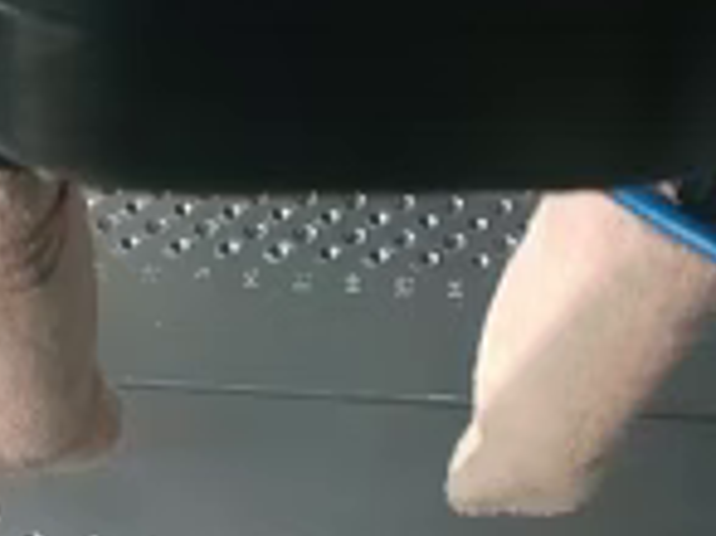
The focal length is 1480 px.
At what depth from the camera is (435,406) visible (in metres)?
0.546

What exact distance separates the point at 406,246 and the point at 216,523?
0.493ft

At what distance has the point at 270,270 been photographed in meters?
0.581

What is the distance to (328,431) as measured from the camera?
53.2 cm

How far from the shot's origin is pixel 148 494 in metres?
0.508

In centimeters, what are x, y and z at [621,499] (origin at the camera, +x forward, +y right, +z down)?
(52.4, 9.1, 8.1)

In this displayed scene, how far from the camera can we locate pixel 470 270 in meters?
0.589

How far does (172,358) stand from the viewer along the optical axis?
549mm

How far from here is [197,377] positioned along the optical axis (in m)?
0.543

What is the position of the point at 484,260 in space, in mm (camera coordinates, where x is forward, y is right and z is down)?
(594, 50, -3)

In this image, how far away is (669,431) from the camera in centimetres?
54.5

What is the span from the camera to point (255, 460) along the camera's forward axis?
1.710ft

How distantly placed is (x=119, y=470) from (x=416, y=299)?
13.7 centimetres

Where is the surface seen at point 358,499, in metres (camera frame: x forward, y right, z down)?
(0.515, 0.000, 0.081)
